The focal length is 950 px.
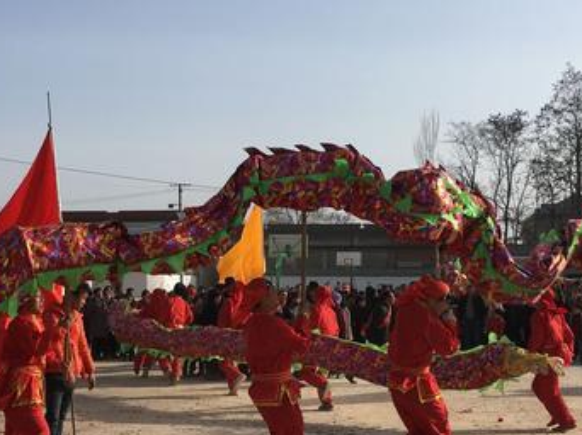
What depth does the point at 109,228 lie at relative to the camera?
6926 mm

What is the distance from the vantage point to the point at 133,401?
12.8 meters

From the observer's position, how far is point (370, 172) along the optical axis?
729 centimetres

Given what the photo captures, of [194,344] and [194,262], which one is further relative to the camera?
[194,344]

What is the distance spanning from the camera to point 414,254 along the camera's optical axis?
4786 centimetres

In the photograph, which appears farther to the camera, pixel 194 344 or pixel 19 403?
pixel 194 344

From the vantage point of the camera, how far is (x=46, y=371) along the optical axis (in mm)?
8238

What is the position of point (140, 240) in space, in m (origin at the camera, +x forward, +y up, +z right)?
(6.89, -0.17, -1.10)

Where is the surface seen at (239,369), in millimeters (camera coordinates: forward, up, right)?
(14830, -2394, -815)

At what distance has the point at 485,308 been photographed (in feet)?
62.1

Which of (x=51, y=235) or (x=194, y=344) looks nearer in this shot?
(x=51, y=235)

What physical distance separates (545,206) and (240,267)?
2484cm

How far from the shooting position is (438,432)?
7.13m

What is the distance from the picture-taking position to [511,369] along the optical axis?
9683 millimetres

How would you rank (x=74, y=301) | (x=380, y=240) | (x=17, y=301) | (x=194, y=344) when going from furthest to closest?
(x=380, y=240) > (x=194, y=344) > (x=74, y=301) > (x=17, y=301)

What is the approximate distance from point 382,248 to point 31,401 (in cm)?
4131

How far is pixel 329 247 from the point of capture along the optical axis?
47421 millimetres

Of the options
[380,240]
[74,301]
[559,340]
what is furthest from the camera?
[380,240]

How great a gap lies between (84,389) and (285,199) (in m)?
7.92

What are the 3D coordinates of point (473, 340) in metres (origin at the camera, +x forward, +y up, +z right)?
(18.97, -2.46, 3.63)

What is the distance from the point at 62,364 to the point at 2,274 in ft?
6.40

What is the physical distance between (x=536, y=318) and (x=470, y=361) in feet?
4.10

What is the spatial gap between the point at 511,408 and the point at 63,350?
249 inches
